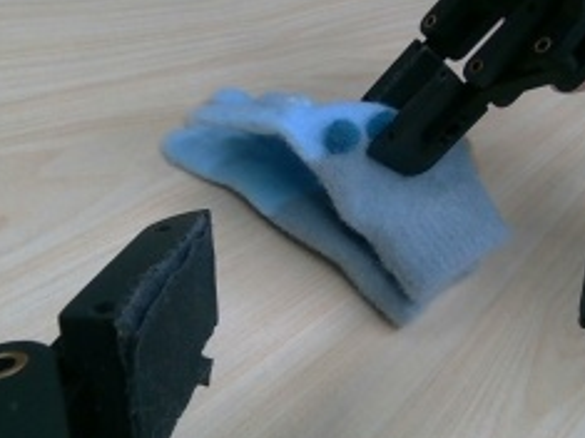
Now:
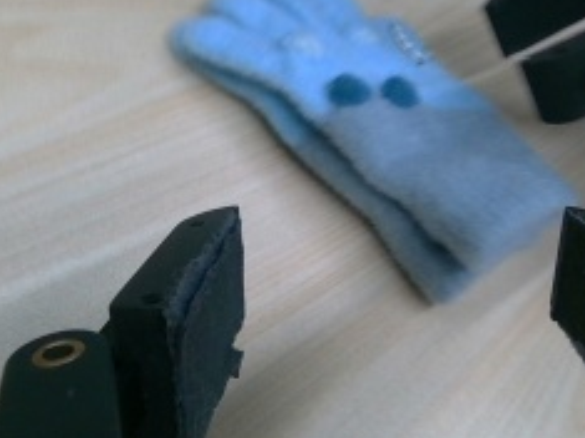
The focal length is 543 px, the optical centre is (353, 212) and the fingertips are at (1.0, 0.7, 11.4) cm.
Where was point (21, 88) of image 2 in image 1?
[49, 198]
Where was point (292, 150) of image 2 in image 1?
[269, 219]
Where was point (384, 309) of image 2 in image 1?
[356, 335]
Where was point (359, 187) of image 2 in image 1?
[330, 236]
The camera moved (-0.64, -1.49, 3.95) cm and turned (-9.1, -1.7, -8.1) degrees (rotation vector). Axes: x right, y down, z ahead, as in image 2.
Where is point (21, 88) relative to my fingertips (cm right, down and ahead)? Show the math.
Match in image 1: (49, 198)
Lens distortion: small
Without the rotation = (49, 198) rotated by (9.1, 1.7, 8.1) degrees = (74, 70)
Disparity in x = 74 - 21 = 53 px
Pixels from centre = 74 - 353 = -279 px
Depth = (focal length · move right - pixels from centre · move ahead) / disparity = (543 · (-0.64) - (-279) · 3.95) / 53 = (-347.52 - (-1102.05)) / 53 = 754.53 / 53 = 14.2 cm
Right of the camera = (x - centre x) · depth / focal length = (21 - 353) · 14.2 / 543 = -8.7 cm
Down from the camera = (y - centre y) · depth / focal length = (88 - 212) · 14.2 / 543 = -3.2 cm
Offset = (right, down, depth) - fingertips = (-8.7, -3.2, 14.2) - (1.0, 0.7, 11.4) = (-9.7, -3.9, 2.8) cm
Would closing now pinch that exact spot? no
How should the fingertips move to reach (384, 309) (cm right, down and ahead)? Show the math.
Match in image 1: (356, 335)
Lens distortion: small
Without the rotation = (356, 335) rotated by (9.1, 1.7, 8.1) degrees = (361, 247)
Disparity in y = 247 - 309 = -62 px
Pixels from centre = 247 - 212 = 35 px
Depth = (focal length · move down - pixels from centre · move ahead) / disparity = (543 · (-1.49) - 35 · 3.95) / (-62) = (-809.07 - 138.25) / (-62) = -947.32 / (-62) = 15.3 cm
Right of the camera = (x - centre x) · depth / focal length = (384 - 353) · 15.3 / 543 = 0.9 cm
Down from the camera = (y - centre y) · depth / focal length = (309 - 212) · 15.3 / 543 = 2.7 cm
Offset = (right, down, depth) - fingertips = (0.9, 2.7, 15.3) - (1.0, 0.7, 11.4) = (-0.1, 2.0, 3.9) cm
Would closing now pinch that exact spot? no
